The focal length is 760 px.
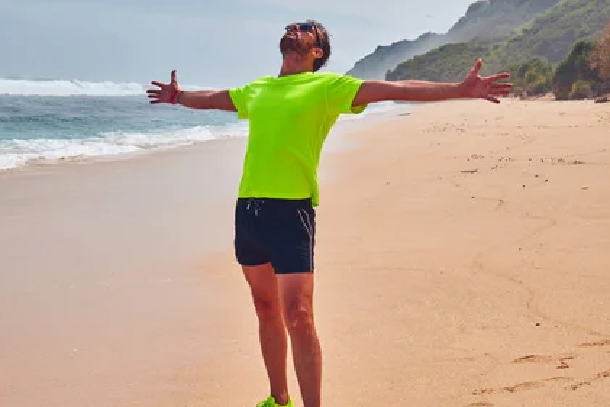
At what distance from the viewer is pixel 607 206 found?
292 inches

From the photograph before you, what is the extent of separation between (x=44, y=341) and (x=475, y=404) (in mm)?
2639

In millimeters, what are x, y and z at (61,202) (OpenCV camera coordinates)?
(-3286, -20, 10093)

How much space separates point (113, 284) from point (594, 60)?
39.5 m

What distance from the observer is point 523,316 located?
4703 mm

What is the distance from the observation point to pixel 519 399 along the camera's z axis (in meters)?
3.45

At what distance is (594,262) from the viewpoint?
564 cm

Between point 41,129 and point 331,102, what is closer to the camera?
point 331,102

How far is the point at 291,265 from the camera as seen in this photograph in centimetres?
319

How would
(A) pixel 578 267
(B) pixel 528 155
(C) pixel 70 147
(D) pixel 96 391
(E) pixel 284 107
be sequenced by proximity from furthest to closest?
(C) pixel 70 147
(B) pixel 528 155
(A) pixel 578 267
(D) pixel 96 391
(E) pixel 284 107

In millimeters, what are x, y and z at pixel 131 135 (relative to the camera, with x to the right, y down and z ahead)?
(-5849, -2291, 25245)

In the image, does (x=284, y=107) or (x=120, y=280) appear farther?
(x=120, y=280)

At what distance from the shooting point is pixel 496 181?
9.68 m

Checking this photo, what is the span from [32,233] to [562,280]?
5.35 metres

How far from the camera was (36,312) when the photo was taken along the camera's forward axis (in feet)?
16.9

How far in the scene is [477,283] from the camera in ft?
17.9

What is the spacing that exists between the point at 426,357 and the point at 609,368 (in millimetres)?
924

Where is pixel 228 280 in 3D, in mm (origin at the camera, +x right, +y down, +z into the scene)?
(-617, 616, 6044)

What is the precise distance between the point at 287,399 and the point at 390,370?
0.68m

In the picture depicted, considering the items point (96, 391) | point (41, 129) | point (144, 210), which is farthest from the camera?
point (41, 129)

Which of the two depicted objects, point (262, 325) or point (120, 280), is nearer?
point (262, 325)

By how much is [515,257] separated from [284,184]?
335 centimetres

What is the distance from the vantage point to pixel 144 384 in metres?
3.95
